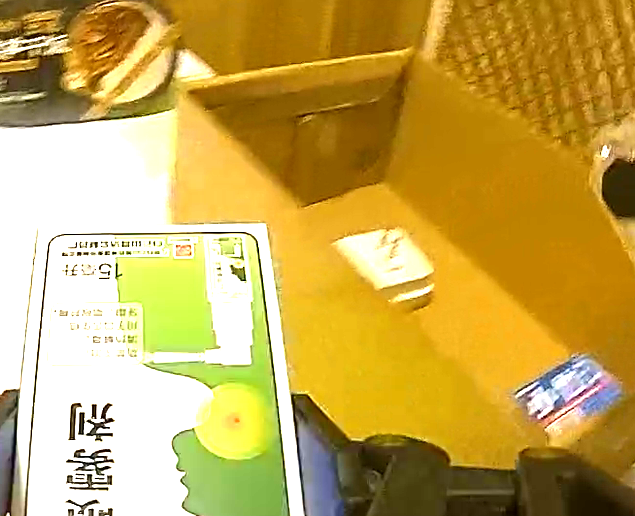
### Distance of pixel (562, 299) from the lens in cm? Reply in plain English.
Relative to the camera, pixel (562, 299) sits at a depth of 50.2 centimeters.

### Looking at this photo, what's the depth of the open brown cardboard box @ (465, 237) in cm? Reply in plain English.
The estimated depth of the open brown cardboard box @ (465, 237) from the camera is 57.0 centimeters.

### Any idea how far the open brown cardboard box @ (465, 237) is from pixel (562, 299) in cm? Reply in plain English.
Going straight from the open brown cardboard box @ (465, 237) to pixel (562, 299) covers 10.2 centimeters.

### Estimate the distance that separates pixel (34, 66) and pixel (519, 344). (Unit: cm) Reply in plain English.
Pixel (519, 344) lies at a distance from pixel (34, 66) of about 45.6 centimeters.

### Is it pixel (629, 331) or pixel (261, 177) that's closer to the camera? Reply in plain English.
For pixel (629, 331) versus pixel (261, 177), closer to the camera is pixel (261, 177).

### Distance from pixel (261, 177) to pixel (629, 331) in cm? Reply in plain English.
distance from pixel (629, 331) to pixel (261, 177) is roughly 27.3 centimeters

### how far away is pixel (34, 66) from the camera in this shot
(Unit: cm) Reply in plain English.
The camera is separated from pixel (34, 66) by 57.1 centimeters.

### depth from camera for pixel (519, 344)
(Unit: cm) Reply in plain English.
The distance between the lens and pixel (519, 344) is 50.6 centimeters.

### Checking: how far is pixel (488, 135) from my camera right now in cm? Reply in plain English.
The camera is separated from pixel (488, 135) by 51.6 centimeters.

